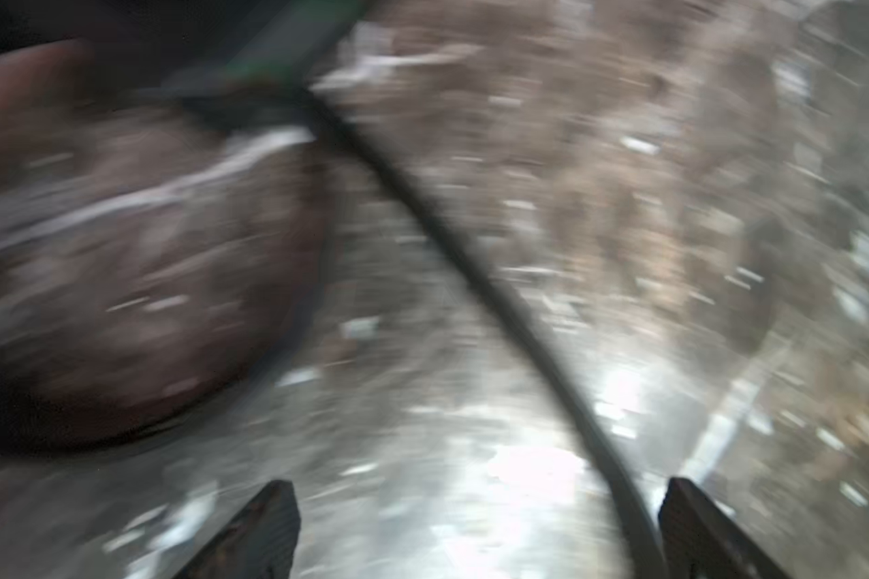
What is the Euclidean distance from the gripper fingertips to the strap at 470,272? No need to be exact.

Approximately 11 centimeters

